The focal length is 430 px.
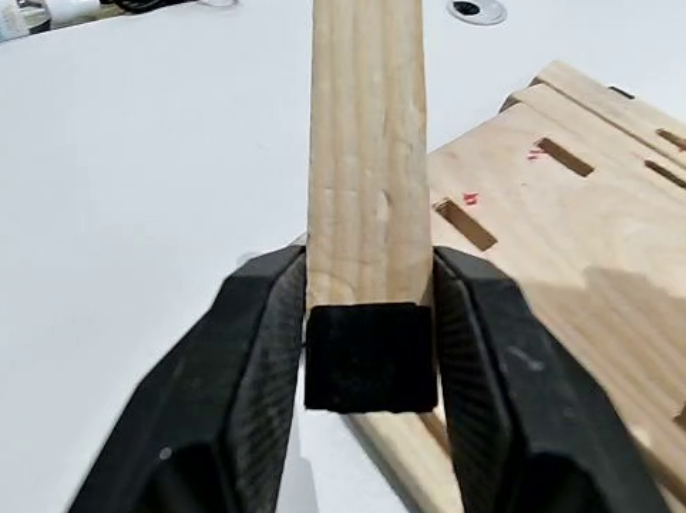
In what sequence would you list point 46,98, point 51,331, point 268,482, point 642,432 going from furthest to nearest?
1. point 46,98
2. point 51,331
3. point 642,432
4. point 268,482

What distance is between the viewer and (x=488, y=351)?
6.2cm

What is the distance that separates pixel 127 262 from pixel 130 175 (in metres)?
0.066

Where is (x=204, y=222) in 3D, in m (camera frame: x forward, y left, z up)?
(0.256, 0.080, 0.020)

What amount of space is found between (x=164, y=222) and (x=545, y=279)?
0.210 meters

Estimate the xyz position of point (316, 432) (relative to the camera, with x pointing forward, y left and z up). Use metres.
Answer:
(0.189, 0.011, -0.076)

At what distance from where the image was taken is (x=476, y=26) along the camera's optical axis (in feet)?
1.319

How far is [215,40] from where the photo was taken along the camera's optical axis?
1.211ft

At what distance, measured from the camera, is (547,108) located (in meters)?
0.288

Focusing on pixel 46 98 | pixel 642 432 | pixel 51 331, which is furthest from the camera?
pixel 46 98

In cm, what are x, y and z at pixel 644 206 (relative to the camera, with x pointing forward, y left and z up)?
(23.6, -17.3, 2.9)

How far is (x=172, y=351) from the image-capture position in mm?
65

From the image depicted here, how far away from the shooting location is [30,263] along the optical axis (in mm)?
236

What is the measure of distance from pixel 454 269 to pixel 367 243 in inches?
0.85

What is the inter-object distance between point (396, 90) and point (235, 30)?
1.099 feet

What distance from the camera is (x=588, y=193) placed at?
241 millimetres

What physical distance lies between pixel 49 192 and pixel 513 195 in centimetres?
27.0

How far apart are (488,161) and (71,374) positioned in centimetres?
24.1

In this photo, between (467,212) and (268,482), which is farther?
(467,212)

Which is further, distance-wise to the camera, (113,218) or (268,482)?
(113,218)

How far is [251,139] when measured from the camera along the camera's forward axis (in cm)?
29.8

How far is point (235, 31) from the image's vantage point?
14.90 inches

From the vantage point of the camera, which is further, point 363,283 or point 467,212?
point 467,212
